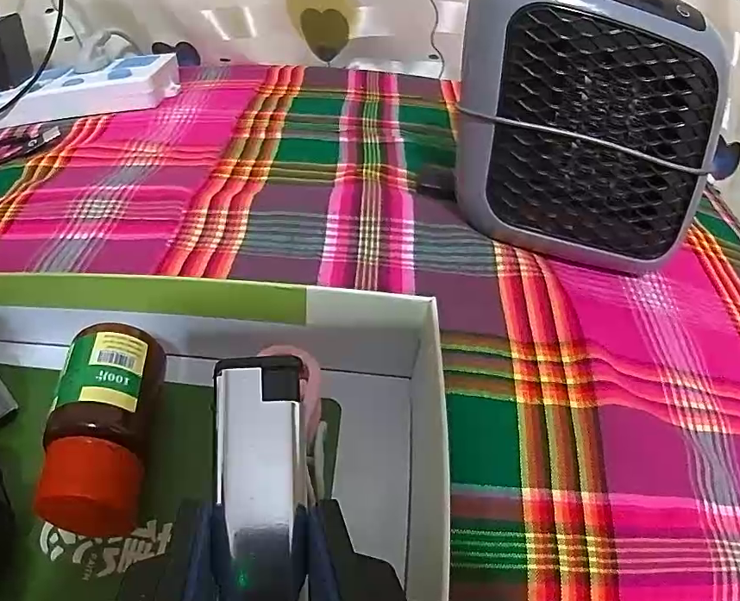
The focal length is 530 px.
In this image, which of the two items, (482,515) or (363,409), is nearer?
(482,515)

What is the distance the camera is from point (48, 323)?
0.528 ft

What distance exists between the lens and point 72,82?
343 mm

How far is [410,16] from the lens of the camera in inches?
15.90

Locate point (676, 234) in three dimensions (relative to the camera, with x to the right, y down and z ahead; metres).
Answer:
(0.141, -0.034, 0.212)

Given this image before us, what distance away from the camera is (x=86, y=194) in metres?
0.254

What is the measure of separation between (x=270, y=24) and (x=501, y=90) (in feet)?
0.981

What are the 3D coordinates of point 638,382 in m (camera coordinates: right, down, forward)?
(0.107, 0.027, 0.188)

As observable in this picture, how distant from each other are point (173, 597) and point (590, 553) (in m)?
0.118

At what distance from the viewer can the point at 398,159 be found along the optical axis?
0.988 feet

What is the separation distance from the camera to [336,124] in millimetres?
337

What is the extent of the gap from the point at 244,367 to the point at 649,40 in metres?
0.189

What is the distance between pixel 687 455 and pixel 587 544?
0.202ft

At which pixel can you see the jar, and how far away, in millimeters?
(102,425), 115 millimeters

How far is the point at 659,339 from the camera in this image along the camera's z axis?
0.690 ft

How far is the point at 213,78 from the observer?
40.7cm

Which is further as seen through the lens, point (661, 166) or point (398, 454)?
point (661, 166)

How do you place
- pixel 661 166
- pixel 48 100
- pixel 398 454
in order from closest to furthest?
1. pixel 398 454
2. pixel 661 166
3. pixel 48 100

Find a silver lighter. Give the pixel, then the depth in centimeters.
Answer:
(262,486), 11.5 centimeters
